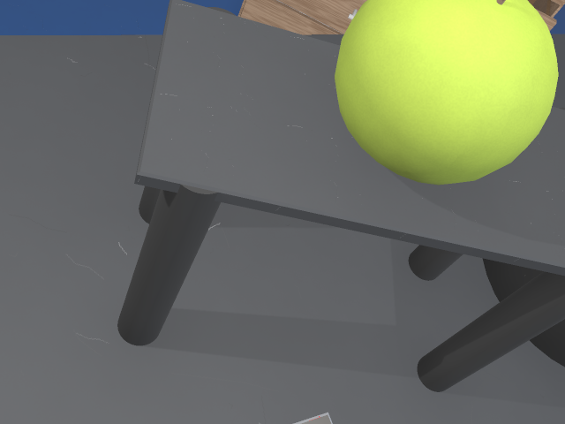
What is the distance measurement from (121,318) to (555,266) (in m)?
0.218

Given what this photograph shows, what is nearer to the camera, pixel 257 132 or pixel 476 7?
pixel 476 7

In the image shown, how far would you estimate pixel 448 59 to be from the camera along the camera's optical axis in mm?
223

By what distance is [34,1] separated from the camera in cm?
162.1

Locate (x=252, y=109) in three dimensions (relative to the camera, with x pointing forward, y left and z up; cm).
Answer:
(27.5, 1.2, 4.2)

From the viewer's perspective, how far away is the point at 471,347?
371mm

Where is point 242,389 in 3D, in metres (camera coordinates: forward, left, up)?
(0.377, 0.022, -0.099)

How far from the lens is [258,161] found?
10.31 inches

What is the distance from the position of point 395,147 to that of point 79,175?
0.781ft

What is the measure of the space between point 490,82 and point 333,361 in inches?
8.94

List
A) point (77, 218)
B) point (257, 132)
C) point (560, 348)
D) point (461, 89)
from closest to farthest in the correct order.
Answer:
point (461, 89)
point (257, 132)
point (77, 218)
point (560, 348)

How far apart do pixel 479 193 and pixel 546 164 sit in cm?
4.8

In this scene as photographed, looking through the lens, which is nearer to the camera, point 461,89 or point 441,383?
point 461,89

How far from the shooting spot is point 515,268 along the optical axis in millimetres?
452

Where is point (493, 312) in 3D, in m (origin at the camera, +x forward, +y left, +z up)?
(0.355, -0.111, -0.053)

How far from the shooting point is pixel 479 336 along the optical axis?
0.363 m

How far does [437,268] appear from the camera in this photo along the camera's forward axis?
444 mm

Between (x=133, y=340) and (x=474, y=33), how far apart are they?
239mm

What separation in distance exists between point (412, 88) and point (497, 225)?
0.291 ft

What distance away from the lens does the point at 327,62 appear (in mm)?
305

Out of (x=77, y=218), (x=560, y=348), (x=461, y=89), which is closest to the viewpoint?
(x=461, y=89)

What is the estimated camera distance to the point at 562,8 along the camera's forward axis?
94.70 inches

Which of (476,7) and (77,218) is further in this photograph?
(77,218)
